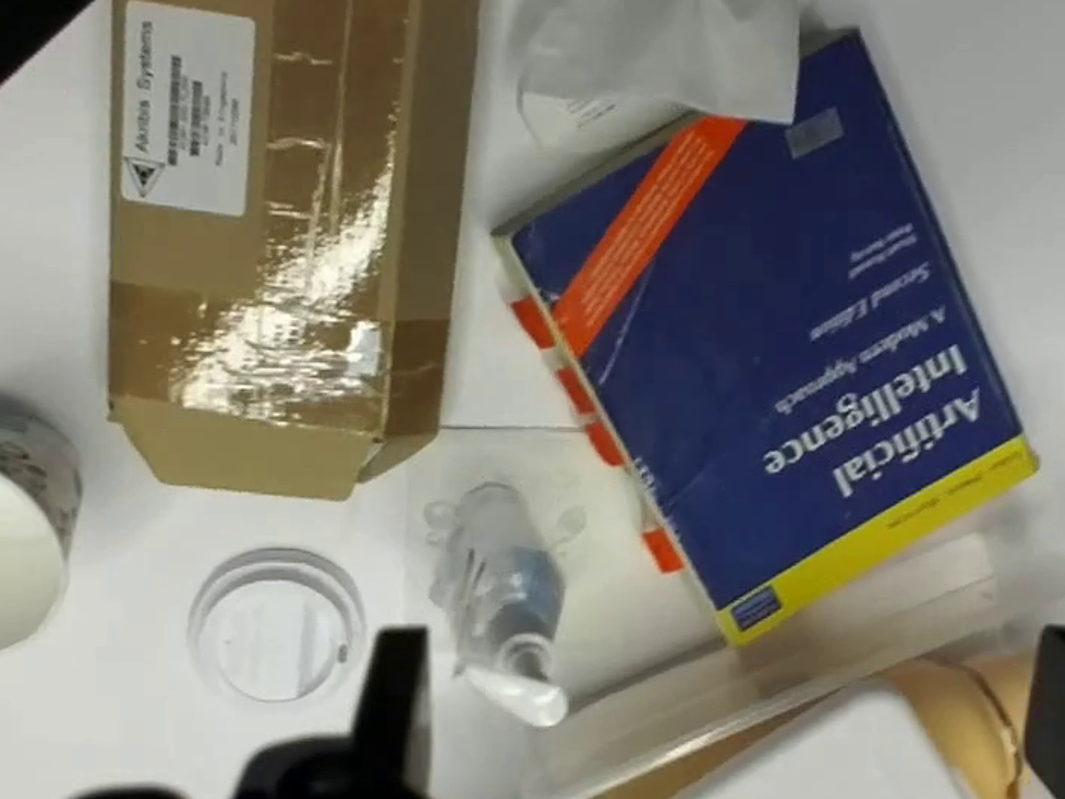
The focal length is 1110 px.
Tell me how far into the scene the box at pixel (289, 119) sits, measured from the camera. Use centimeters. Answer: It's roughly 45.4 cm from the lens.
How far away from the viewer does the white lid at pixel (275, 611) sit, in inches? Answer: It's 22.3 in away.
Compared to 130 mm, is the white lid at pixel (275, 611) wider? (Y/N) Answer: N.
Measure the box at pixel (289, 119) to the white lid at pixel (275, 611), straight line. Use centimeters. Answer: I get 23.9 cm.
